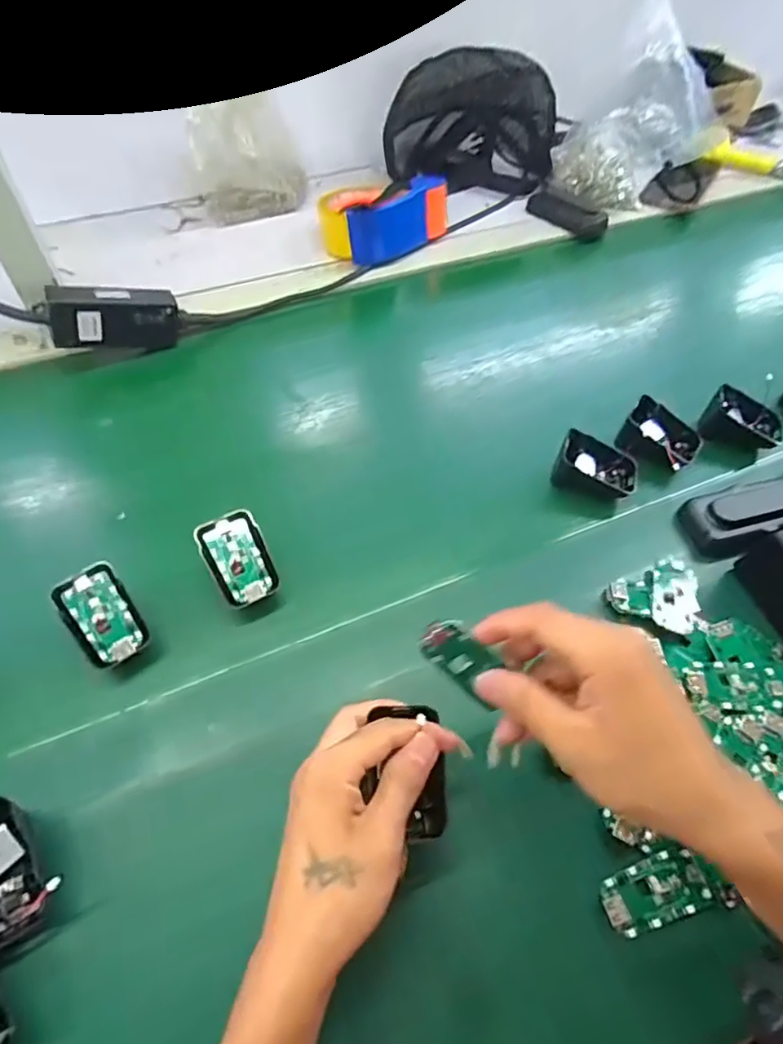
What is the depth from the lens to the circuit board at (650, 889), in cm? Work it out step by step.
Opposite edges: (604, 914), (704, 871)
True size parallel to the image plane ≈ 6.2 cm
Size in the image = sqrt((704 - 604)^2 + (914 - 871)^2) = 109 px
Focal length ≈ 570 px
Distance = focal length * true size / size in the image = 570 * 6.2 / 109 = 32.4 cm
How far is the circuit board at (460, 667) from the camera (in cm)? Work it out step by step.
Opposite edges: (419, 643), (493, 707)
True size parallel to the image plane ≈ 5.3 cm
Size in the image = sqrt((493 - 419)^2 + (707 - 643)^2) = 98 px
Distance = focal length * true size / size in the image = 570 * 5.3 / 98 = 30.8 cm
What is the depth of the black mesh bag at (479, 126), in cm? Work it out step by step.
Opposite edges: (383, 124), (557, 123)
True size parallel to the image plane ≈ 24.0 cm
Size in the image = sqrt((557 - 383)^2 + (124 - 123)^2) = 174 px
Distance = focal length * true size / size in the image = 570 * 24.0 / 174 = 78.6 cm
